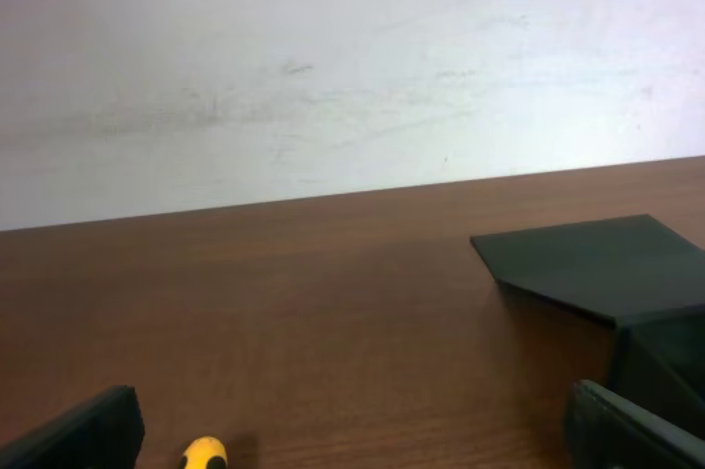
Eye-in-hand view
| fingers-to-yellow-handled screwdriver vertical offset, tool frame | 14.0 cm down |
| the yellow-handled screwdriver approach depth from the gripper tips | 9.7 cm |
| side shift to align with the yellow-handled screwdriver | 8.2 cm to the left |
